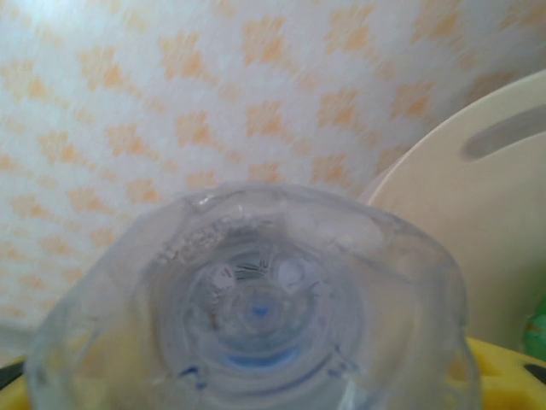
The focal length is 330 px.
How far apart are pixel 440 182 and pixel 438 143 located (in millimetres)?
39

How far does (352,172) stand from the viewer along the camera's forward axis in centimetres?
49.1

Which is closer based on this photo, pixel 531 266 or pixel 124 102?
pixel 531 266

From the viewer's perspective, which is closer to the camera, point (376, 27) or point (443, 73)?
point (376, 27)

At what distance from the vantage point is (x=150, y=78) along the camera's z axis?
0.387m

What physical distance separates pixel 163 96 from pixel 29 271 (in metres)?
0.483

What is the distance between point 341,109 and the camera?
42.3 centimetres

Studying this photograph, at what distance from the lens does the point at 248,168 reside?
1.584 feet

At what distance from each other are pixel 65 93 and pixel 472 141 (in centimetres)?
43.8

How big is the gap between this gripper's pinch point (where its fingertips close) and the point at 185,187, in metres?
0.437

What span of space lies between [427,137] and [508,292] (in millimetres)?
216

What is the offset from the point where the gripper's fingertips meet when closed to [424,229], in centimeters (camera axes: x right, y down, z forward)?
(13.4, -1.1, 20.8)

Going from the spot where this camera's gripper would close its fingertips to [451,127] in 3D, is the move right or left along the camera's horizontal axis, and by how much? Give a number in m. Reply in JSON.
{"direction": "right", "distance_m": 0.135}

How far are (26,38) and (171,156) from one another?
0.652 feet

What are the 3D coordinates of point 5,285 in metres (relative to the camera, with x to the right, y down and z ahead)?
(-0.543, 0.167, 0.663)

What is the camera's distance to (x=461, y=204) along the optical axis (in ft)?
0.986

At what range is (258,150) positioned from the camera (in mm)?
462

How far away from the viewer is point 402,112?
0.427 meters

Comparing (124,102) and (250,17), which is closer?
(250,17)

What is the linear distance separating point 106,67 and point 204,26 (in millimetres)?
125

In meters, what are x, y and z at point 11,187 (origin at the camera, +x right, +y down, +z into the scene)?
(-0.396, -0.022, 0.494)

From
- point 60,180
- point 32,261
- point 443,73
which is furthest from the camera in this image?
point 32,261

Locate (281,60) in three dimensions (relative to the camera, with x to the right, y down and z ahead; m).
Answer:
(0.006, -0.161, 0.378)

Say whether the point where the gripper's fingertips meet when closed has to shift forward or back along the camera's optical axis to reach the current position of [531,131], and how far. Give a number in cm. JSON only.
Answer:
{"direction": "forward", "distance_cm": 15.4}

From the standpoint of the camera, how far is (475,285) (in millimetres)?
338

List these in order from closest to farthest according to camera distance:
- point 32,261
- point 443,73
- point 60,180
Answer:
point 443,73 → point 60,180 → point 32,261

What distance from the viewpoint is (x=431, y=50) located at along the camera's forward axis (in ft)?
1.227
